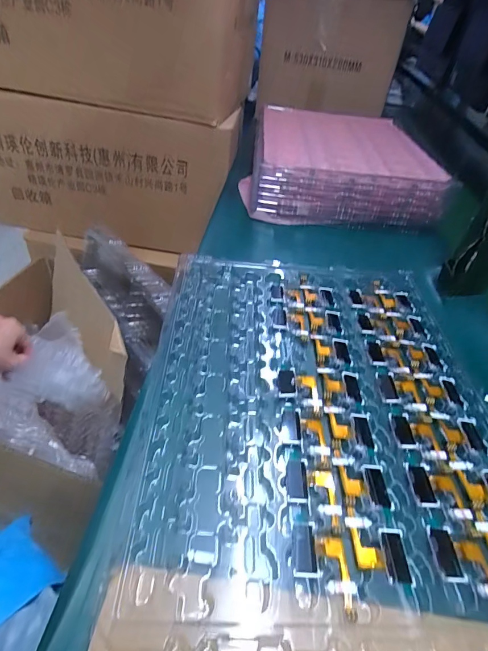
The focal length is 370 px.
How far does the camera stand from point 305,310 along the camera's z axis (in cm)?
41.8

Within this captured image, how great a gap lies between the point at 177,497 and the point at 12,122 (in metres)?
0.741

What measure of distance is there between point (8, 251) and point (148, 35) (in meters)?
1.125

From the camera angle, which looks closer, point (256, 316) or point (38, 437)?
point (256, 316)

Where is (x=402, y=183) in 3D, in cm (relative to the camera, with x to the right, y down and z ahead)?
(24.0, -21.5, 56.0)

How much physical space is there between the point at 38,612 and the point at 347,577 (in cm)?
25.6

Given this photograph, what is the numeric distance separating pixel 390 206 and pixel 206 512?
50.6cm

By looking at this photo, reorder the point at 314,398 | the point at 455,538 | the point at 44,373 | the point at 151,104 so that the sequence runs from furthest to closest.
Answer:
1. the point at 151,104
2. the point at 44,373
3. the point at 314,398
4. the point at 455,538

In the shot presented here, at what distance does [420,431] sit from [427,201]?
1.304 feet

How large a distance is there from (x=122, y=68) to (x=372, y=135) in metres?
0.500

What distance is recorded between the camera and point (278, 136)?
87.0 cm

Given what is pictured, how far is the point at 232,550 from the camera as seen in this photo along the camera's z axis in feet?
0.785

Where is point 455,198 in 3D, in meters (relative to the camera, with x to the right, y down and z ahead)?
(0.318, -0.190, 0.554)

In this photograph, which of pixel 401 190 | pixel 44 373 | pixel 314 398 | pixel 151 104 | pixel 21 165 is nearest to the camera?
pixel 314 398

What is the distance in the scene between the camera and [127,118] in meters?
0.655

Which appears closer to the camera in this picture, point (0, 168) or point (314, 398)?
point (314, 398)

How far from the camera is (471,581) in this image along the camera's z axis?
233mm

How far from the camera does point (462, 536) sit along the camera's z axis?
25.4cm

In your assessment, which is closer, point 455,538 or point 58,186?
point 455,538

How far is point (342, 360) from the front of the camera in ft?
1.197

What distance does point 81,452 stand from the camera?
1.936 feet

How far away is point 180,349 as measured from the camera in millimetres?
359

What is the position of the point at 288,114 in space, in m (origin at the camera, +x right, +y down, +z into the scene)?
(0.096, -0.461, 0.805)
